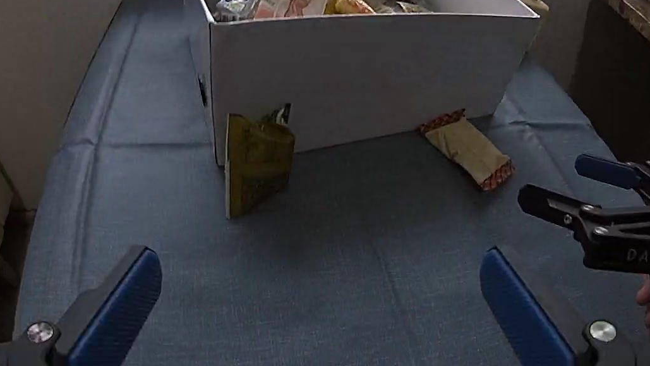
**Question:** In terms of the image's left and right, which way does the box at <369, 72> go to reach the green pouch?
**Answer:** left

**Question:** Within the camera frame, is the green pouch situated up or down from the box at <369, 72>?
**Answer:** down

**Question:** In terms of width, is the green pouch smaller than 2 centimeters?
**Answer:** No.

